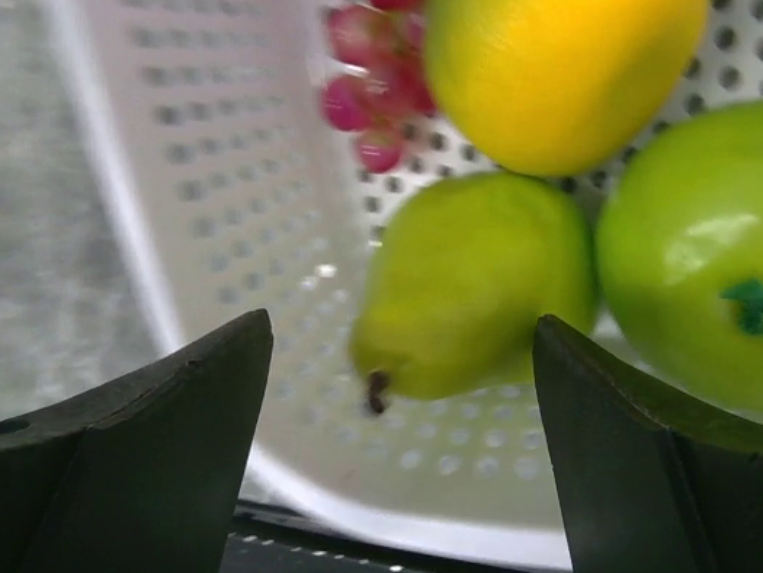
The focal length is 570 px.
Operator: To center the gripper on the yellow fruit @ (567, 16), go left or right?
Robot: right
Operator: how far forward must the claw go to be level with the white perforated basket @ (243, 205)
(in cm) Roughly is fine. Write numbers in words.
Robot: five centimetres
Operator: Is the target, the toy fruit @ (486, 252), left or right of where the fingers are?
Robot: right
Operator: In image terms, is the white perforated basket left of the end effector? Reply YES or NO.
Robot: YES
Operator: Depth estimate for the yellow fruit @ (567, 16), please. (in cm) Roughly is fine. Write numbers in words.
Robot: twelve centimetres
